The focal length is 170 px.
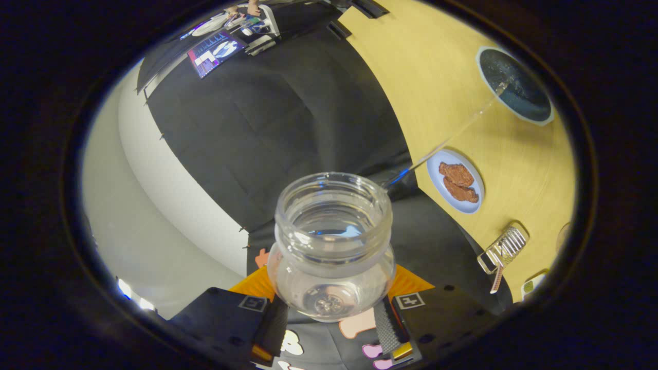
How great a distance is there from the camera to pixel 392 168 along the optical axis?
873mm

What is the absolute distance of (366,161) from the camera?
3.023 feet

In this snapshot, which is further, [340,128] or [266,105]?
[340,128]

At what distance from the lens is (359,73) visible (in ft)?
1.693

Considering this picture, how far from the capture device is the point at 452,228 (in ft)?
1.740

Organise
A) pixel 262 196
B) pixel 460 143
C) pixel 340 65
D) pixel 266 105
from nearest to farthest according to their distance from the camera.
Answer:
pixel 460 143
pixel 340 65
pixel 266 105
pixel 262 196

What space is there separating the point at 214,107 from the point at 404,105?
70.2 centimetres

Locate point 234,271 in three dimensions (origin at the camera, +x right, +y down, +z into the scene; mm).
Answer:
(-1835, 1693, 2386)

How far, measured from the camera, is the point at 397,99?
0.365 m

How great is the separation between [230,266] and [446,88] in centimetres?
330.1

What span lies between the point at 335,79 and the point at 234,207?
3.424ft

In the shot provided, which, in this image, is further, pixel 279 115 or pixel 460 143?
pixel 279 115

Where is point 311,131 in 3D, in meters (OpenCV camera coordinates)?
(-0.104, -0.314, 0.721)

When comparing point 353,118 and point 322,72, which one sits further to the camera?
point 353,118

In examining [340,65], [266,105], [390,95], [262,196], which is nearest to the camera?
[390,95]

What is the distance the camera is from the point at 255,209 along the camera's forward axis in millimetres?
1067

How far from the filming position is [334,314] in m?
0.076

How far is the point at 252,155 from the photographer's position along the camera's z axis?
737mm

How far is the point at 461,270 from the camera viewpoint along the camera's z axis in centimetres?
40.9

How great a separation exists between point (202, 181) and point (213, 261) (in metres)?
2.396

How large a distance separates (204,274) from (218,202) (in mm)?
2200

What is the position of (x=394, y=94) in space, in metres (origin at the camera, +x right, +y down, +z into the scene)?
(0.159, -0.295, 0.356)

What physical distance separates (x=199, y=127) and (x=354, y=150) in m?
0.794
